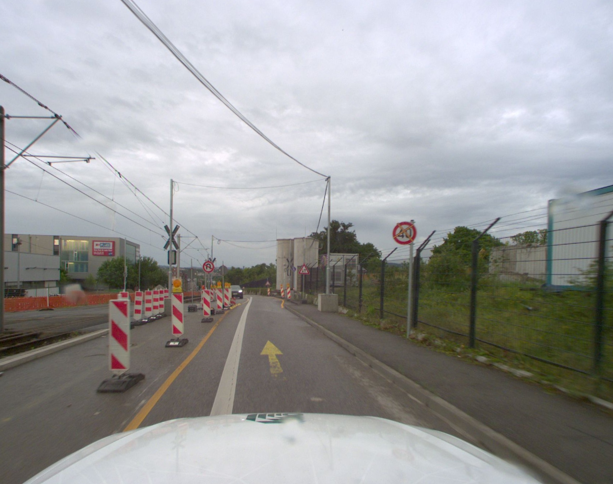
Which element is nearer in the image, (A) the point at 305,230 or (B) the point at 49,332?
(B) the point at 49,332

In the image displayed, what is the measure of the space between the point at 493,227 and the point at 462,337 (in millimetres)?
2331

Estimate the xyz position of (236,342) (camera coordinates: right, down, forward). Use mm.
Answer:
(-1822, 2557, 8714)

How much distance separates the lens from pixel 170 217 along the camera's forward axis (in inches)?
671

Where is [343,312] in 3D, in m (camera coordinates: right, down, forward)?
(1.67, 3.30, 16.40)

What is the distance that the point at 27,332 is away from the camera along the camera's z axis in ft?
33.6

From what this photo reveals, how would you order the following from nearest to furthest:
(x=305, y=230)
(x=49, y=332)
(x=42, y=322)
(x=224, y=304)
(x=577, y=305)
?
(x=577, y=305)
(x=49, y=332)
(x=42, y=322)
(x=224, y=304)
(x=305, y=230)

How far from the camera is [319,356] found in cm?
713

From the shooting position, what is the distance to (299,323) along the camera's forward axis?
13.0 m

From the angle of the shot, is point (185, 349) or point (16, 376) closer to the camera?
point (16, 376)

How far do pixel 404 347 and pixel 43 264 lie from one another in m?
67.1

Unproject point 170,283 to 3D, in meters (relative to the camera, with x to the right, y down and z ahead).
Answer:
(-6.83, 2.01, 16.75)

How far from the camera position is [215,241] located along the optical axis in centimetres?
3584

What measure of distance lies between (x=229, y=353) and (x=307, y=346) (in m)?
1.94

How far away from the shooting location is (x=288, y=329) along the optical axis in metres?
11.4

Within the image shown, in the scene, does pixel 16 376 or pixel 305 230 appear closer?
pixel 16 376

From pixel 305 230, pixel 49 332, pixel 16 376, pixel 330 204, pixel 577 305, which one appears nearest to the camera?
pixel 16 376

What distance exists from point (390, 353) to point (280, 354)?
222cm

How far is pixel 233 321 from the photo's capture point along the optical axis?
544 inches

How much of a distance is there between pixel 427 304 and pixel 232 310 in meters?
11.8

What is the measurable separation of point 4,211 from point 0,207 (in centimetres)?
20

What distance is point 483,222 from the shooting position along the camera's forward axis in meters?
7.56

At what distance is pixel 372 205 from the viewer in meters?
9.36
